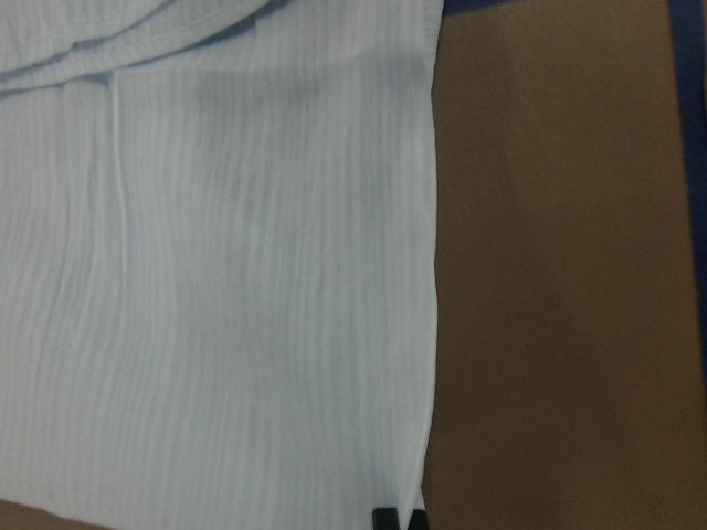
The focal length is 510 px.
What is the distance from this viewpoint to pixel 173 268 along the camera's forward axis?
0.209 metres

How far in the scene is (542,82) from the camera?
0.581ft

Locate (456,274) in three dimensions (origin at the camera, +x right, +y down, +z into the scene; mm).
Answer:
(37, 4, 187)

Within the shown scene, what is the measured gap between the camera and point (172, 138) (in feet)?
0.660

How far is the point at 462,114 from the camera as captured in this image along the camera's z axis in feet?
0.602

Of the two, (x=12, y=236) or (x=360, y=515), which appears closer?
(x=360, y=515)

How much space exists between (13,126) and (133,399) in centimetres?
12.9

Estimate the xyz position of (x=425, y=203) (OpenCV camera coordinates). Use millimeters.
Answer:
(26, -22, 187)

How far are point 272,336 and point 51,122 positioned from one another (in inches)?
5.16

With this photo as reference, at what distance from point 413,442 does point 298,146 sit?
0.391ft

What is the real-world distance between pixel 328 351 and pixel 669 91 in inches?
5.87

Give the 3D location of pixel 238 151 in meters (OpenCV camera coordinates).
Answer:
(-0.046, -0.044, 0.200)

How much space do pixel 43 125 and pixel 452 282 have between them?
183 millimetres

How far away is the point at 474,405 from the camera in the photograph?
18.7 centimetres

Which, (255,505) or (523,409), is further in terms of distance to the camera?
(255,505)

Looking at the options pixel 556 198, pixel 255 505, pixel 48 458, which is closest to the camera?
pixel 556 198

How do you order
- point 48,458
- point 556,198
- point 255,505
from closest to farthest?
point 556,198 < point 255,505 < point 48,458

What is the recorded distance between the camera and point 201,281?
206 mm

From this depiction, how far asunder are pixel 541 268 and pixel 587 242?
17mm

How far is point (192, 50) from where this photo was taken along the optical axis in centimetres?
19.7

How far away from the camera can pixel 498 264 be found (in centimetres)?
18.3

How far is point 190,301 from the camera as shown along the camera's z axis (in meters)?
0.207

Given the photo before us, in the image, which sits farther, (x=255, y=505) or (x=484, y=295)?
(x=255, y=505)
